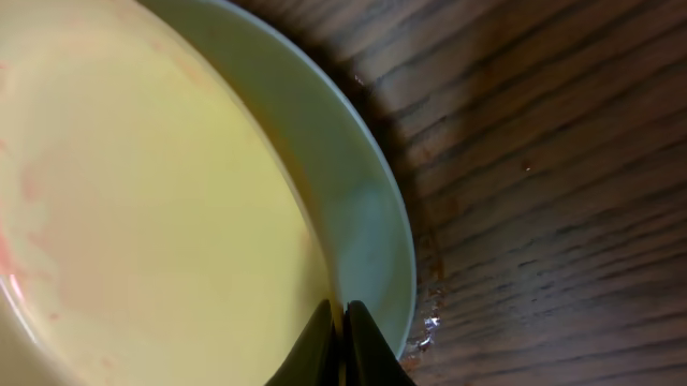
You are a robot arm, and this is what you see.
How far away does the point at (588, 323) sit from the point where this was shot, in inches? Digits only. 4.7
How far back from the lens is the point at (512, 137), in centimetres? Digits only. 10.5
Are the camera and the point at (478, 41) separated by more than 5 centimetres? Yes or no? Yes.
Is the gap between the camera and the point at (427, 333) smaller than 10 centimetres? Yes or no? No.
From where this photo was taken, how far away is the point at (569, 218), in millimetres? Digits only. 109
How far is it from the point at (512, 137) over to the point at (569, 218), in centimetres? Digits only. 3.2
